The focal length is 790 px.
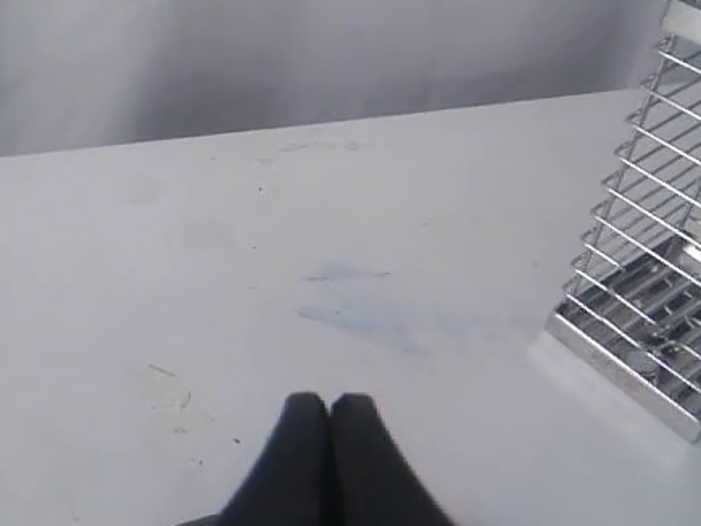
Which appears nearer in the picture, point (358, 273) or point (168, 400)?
point (168, 400)

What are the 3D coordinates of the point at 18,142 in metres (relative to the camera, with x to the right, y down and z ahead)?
(-0.258, -0.093, 0.608)

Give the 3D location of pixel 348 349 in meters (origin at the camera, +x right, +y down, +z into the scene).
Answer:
(-0.001, 0.048, 0.445)

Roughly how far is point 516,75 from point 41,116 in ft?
1.390

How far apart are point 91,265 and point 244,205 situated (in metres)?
0.113

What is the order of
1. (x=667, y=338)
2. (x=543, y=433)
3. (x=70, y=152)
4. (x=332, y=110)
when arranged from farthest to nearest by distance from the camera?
(x=332, y=110)
(x=70, y=152)
(x=667, y=338)
(x=543, y=433)

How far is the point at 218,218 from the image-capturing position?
51.7 cm

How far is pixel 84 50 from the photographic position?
1.917ft

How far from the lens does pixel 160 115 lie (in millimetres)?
637

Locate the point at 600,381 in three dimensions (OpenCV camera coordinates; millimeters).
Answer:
(140, 66, 457)

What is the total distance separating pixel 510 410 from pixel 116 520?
0.680ft

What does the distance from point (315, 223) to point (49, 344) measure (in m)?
0.190

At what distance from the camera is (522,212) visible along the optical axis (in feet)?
1.894

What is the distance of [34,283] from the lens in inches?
17.62

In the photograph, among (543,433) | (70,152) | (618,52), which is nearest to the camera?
(543,433)

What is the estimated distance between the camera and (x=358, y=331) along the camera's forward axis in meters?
0.458

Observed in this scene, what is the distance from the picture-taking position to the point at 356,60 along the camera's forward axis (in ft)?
2.209

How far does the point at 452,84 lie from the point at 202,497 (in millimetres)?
482

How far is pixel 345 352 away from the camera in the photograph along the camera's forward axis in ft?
1.453

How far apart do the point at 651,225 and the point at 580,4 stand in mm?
266

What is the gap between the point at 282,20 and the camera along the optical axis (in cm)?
62.7

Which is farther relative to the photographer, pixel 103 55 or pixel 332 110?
pixel 332 110

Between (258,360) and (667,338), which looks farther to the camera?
(667,338)
